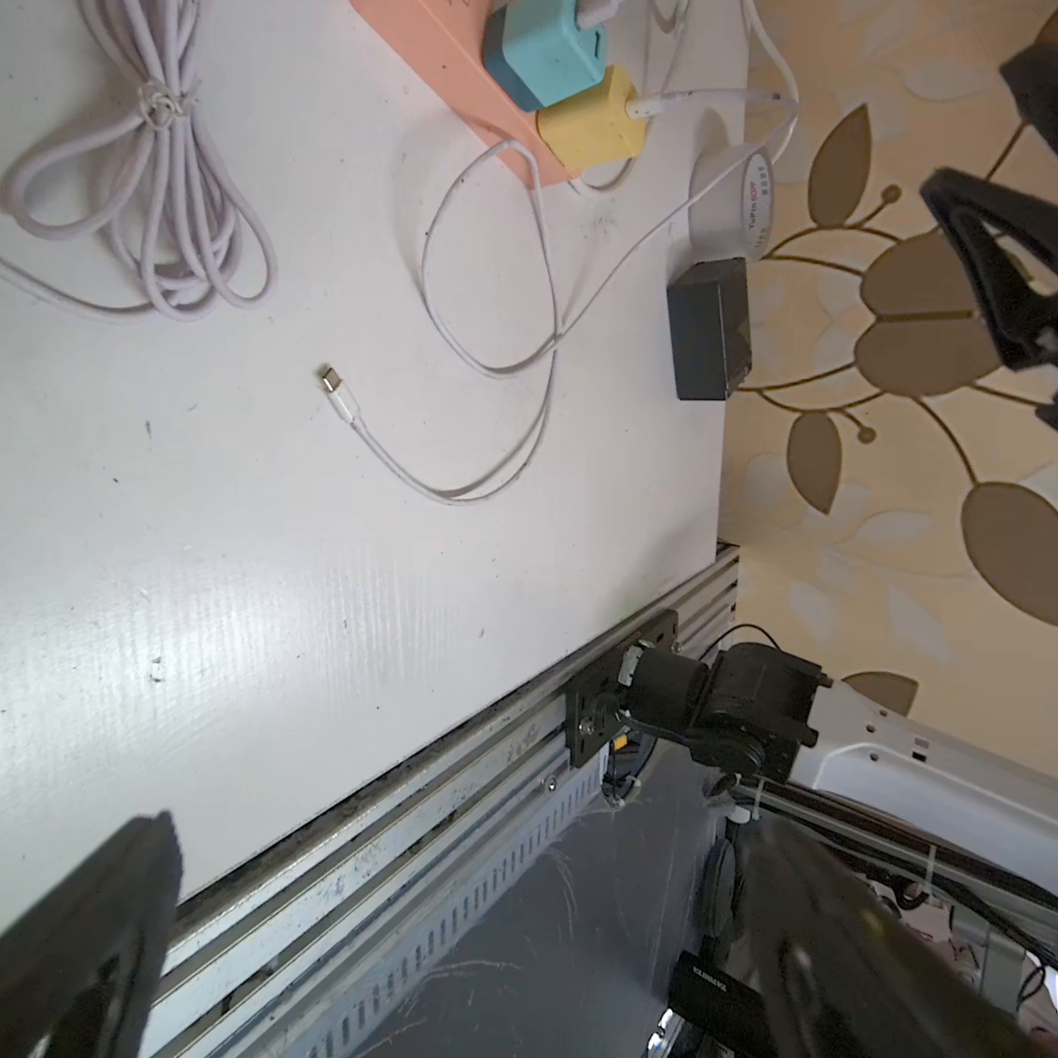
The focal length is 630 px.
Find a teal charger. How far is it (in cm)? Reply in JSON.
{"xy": [542, 58], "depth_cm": 28.2}
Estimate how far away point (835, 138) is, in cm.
66.0
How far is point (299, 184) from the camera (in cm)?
26.3
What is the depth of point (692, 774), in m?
0.719
